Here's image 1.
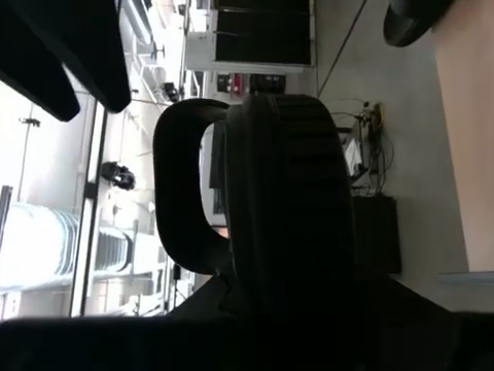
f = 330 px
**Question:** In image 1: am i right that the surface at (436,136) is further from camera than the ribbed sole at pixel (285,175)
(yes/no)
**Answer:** yes

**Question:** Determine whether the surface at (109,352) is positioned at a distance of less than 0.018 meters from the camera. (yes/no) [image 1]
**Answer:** no

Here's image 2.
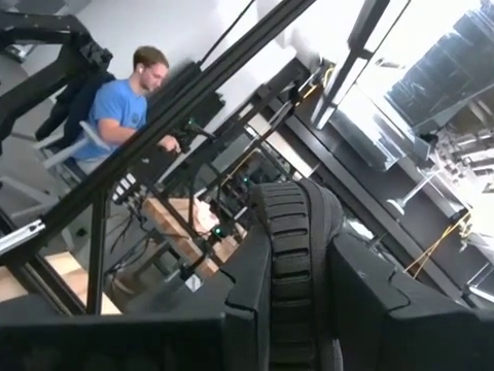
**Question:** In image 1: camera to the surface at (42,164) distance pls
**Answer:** The surface at (42,164) has a depth from the camera of 3.25 meters.

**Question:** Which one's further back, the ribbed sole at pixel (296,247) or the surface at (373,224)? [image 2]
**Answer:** Of the ribbed sole at pixel (296,247) and the surface at (373,224), the more remote from the camera is the surface at (373,224).

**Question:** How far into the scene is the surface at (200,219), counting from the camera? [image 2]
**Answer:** The range from the camera to the surface at (200,219) is 2.11 meters.

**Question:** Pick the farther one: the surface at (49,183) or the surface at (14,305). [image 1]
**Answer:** Depth comparison of the surface at (49,183) and the surface at (14,305): the farther is the surface at (49,183).

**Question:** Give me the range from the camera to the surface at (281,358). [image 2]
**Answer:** Seen from the camera, the surface at (281,358) lies at a depth of 0.09 meters.

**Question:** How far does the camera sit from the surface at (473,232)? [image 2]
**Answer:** The surface at (473,232) lies at roughly 4.17 meters from the camera.

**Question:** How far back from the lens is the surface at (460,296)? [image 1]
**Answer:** In camera coordinates, the surface at (460,296) has a depth of 1.81 meters.

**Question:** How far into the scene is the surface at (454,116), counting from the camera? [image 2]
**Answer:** From where the picture was taken, the surface at (454,116) is about 3.23 meters away.

